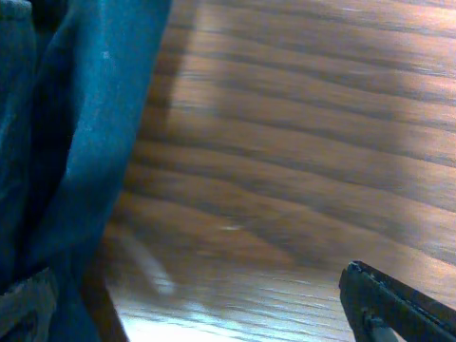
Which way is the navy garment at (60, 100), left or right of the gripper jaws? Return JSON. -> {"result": "left"}
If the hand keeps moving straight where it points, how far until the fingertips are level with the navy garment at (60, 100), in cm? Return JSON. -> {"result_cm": 3.9}
